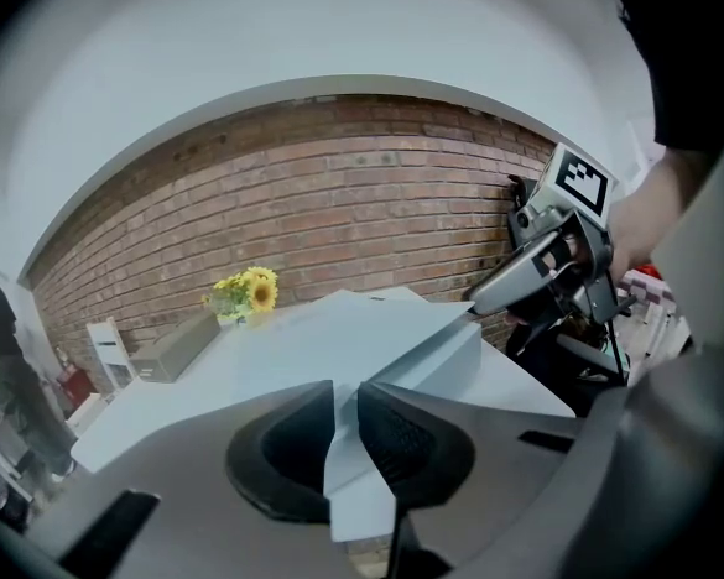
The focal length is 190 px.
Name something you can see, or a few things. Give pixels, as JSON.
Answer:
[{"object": "sheet", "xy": [362, 470]}, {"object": "cover", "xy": [411, 327]}]

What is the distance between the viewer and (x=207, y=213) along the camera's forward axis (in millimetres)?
486

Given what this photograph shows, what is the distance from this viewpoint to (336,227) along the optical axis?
59.5 cm

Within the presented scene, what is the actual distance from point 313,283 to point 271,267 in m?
0.15

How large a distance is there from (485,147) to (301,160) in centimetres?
75.0

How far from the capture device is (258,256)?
56.7 centimetres

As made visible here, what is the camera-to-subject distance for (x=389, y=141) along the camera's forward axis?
0.54m

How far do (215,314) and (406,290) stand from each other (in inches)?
24.38

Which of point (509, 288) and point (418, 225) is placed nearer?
point (509, 288)

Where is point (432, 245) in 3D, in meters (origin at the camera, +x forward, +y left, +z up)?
(0.679, -0.267, 0.165)

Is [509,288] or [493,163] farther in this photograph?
[493,163]

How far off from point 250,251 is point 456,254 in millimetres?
766

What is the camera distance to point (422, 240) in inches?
26.22

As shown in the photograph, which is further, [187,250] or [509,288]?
[187,250]

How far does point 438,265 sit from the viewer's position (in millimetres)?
706

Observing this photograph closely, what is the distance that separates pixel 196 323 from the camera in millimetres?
387

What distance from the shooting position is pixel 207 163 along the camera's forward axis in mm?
437

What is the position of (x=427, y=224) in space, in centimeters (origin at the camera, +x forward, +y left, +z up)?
(65.3, -24.3, 23.8)
